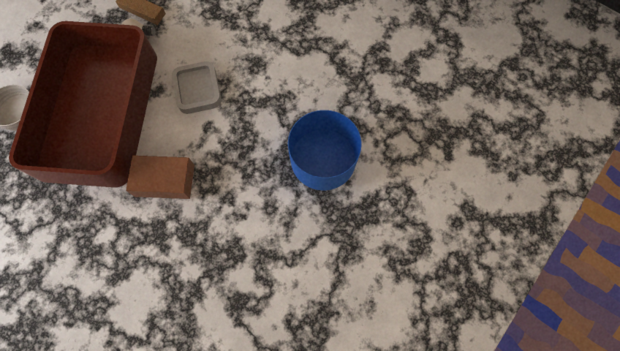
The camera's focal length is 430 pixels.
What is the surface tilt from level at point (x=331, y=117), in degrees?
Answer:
89 deg
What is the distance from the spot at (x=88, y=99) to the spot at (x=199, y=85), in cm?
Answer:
18 cm
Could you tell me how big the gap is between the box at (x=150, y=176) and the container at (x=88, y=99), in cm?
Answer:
1 cm
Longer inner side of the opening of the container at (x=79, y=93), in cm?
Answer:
24 cm
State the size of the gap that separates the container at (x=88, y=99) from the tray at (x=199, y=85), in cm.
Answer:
4 cm
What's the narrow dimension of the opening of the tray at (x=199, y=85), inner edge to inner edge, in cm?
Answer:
5 cm
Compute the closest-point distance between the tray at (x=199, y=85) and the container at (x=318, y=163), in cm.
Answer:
14 cm
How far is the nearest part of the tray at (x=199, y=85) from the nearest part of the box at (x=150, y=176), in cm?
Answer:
9 cm
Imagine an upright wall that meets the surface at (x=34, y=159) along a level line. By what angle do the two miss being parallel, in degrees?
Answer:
1 deg
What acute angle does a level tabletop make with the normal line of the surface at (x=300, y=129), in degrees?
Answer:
1 deg
